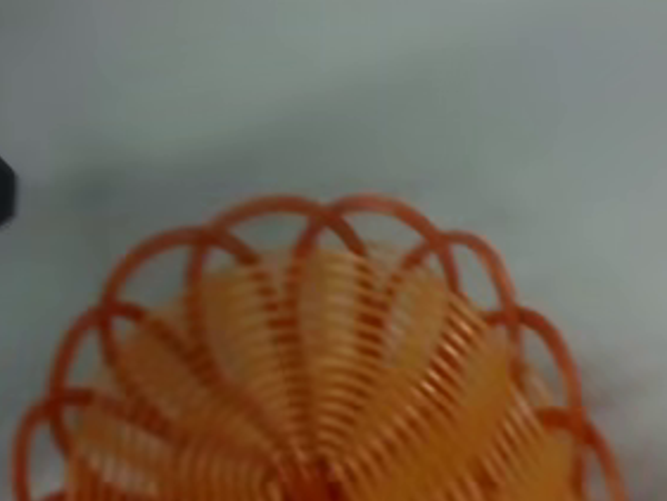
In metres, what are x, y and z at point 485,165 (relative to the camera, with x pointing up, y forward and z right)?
(0.023, 0.389, 0.041)

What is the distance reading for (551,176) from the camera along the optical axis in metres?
0.381

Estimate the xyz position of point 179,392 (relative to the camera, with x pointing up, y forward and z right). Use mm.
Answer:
(-34, 341, -37)

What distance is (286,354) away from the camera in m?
0.345

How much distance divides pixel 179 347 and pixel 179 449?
24 mm

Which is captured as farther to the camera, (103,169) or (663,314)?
(103,169)

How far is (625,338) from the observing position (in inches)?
13.62

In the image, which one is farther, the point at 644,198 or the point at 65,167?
the point at 65,167

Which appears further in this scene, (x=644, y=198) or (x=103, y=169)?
(x=103, y=169)

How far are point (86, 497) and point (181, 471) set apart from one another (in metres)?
0.026

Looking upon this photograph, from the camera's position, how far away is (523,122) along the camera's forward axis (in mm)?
395

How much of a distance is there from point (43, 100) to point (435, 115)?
126mm

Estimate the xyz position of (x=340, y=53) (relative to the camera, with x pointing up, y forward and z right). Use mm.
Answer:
(58, 428, 2)

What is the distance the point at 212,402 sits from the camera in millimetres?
343

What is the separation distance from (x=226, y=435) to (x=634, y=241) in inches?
4.45

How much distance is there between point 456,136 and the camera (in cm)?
39.8

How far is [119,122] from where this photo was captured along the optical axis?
0.433 metres

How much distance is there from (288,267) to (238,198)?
0.065m

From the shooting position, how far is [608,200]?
372 mm

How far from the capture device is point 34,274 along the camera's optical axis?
40.3cm
